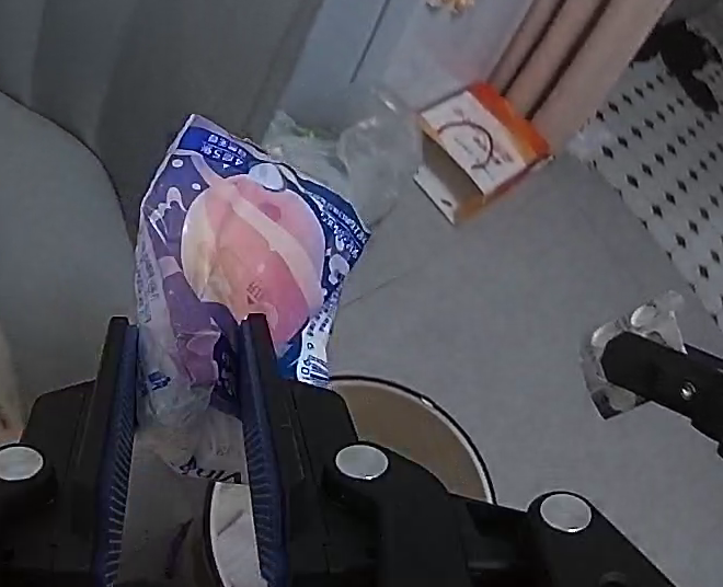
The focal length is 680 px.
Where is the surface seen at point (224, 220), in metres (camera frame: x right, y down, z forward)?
(-0.027, -0.014, 0.131)

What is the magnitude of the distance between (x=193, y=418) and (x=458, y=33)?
3.568 feet

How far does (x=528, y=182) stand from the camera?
143.0 cm

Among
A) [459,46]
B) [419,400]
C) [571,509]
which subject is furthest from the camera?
[459,46]

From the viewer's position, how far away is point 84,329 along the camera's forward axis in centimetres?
45.8

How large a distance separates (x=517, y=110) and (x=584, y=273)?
368 mm

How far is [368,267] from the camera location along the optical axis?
1.148 m

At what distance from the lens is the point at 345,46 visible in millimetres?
1060

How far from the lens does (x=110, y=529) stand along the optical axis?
7.2cm

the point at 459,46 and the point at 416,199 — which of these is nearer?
the point at 459,46

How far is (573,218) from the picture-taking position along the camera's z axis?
1.428 metres

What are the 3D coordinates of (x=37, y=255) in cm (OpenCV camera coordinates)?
(-24.2, -2.4, 46.7)

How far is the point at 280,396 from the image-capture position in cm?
9.7

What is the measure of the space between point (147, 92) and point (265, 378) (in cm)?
40.5

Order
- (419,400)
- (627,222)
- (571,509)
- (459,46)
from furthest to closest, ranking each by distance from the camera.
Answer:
(627,222) > (459,46) > (419,400) > (571,509)

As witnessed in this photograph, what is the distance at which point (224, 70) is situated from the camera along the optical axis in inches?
15.18

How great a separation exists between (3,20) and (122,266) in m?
0.243

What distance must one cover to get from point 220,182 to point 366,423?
47.9cm

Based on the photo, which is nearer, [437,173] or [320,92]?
[320,92]

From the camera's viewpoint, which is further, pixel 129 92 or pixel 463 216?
pixel 463 216

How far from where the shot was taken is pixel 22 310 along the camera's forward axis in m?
0.443

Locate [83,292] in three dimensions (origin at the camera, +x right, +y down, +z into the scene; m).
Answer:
(-0.204, 0.003, 0.469)

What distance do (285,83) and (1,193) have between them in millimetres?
261
